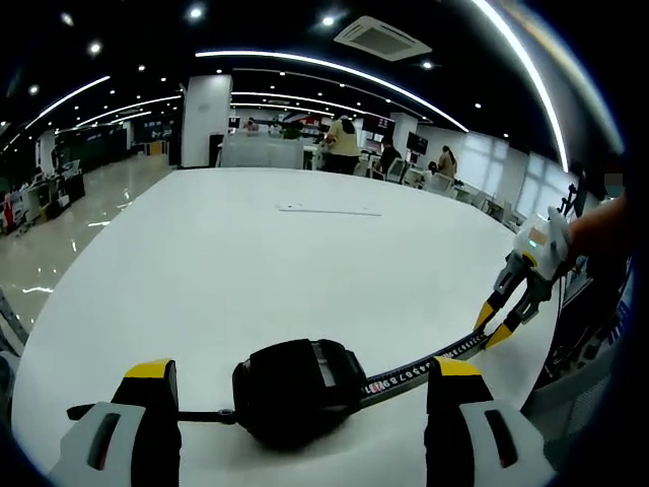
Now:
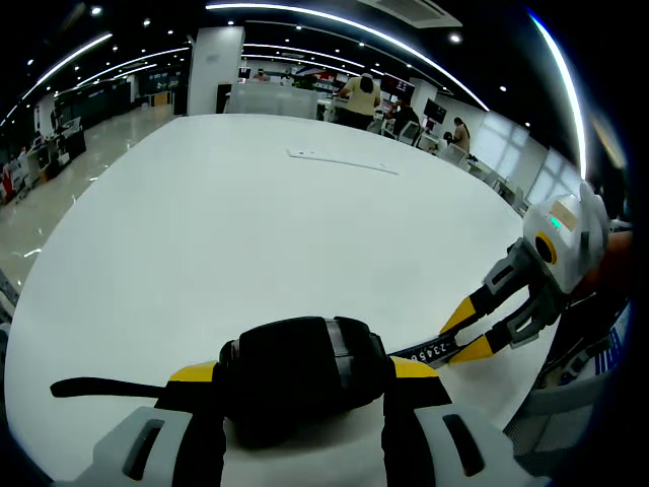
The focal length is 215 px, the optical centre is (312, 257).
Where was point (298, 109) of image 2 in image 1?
[286, 158]
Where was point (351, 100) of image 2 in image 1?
[336, 144]
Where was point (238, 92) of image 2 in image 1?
[229, 144]
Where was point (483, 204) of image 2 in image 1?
[470, 228]
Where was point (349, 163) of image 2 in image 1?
[336, 211]
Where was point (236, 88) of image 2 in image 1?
[227, 140]
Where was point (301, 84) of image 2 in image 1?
[288, 132]
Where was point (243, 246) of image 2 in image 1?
[243, 296]
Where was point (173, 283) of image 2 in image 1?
[184, 329]
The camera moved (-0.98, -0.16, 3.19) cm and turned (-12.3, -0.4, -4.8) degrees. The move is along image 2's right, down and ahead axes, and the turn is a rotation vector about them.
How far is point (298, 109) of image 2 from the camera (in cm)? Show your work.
Match in image 1: (286, 158)
Lens distortion: too large to triangulate
Depth by eye ≈ 97.5 cm
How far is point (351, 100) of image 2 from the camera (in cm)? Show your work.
Match in image 1: (336, 144)
Lens distortion: too large to triangulate
Depth by eye ≈ 240.4 cm
